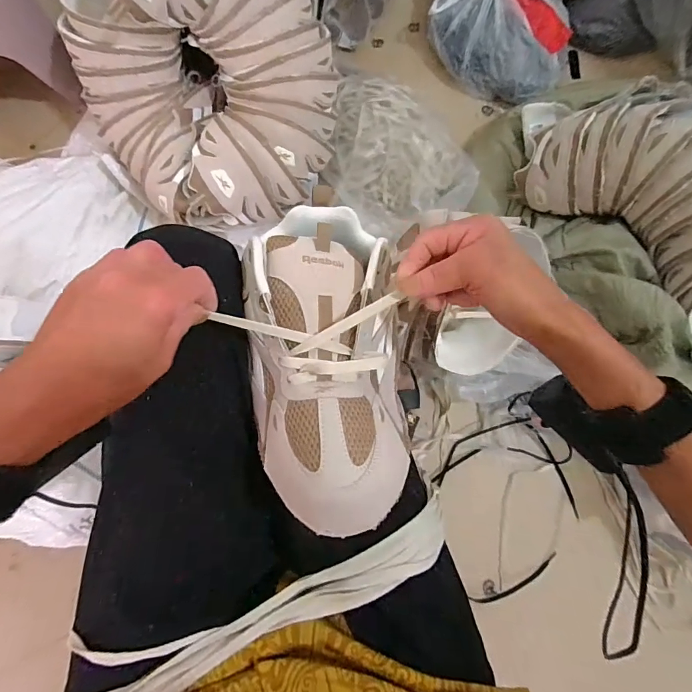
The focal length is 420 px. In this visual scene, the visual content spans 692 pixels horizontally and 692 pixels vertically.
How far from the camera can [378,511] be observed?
27.7cm

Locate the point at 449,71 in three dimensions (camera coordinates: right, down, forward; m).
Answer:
(0.191, -0.511, 0.722)

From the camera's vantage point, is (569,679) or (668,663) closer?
(668,663)

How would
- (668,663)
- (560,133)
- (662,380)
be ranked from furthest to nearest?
(668,663)
(560,133)
(662,380)

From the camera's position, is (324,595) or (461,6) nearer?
(324,595)

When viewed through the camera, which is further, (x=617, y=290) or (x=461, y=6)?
(x=461, y=6)

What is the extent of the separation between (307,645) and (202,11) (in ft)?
2.278

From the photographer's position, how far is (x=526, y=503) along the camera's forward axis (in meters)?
0.696

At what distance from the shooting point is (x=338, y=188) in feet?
2.227

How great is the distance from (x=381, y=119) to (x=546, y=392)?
1.766 feet

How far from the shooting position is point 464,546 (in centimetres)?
69.1

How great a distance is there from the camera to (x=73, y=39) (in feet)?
1.688

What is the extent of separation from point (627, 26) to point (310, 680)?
1067 mm

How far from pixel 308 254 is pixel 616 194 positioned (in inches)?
19.80

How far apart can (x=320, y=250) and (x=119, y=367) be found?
170mm

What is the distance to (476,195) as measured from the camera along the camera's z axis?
0.668 metres

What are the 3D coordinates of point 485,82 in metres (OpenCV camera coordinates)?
(0.252, -0.483, 0.716)

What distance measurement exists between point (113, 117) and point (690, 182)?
81.2 cm

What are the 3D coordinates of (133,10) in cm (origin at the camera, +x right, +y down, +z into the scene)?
(-27.0, -42.8, 47.7)

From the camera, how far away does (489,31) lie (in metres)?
0.681

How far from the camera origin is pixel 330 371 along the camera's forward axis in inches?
11.47

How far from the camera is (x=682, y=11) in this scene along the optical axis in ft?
2.260

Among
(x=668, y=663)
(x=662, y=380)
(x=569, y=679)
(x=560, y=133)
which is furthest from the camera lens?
(x=569, y=679)
